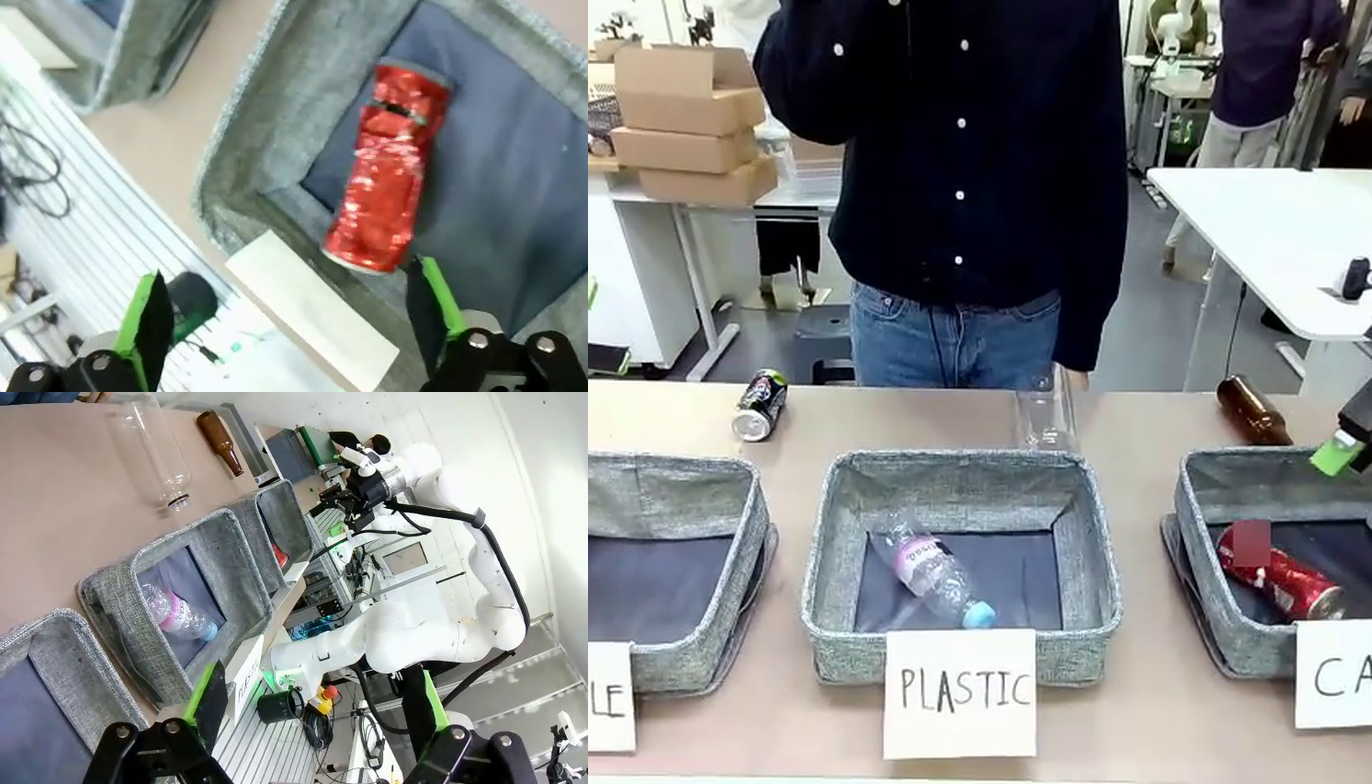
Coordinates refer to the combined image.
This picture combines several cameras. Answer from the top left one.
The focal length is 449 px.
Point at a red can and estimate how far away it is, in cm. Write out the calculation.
Position in the image: (390, 169)
Edge pixels: (352, 160), (424, 180)
Apparent span = √((424 − 352)² + (180 − 160)²) = 75 px
Real span ≈ 4.5 cm
Distance = focal length × real span / apparent span = 449 × 4.5 / 75 = 26.9 cm
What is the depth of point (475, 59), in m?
0.261
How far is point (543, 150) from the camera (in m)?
0.254
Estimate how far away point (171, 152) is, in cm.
40.3
